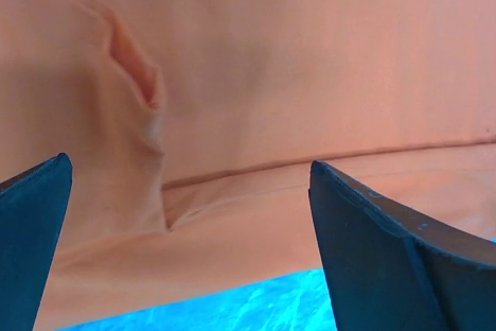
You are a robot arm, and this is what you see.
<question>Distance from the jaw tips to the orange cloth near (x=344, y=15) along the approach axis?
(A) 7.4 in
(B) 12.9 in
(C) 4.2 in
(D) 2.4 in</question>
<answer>C</answer>
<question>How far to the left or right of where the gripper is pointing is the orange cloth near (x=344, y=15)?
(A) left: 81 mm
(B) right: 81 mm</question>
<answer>B</answer>
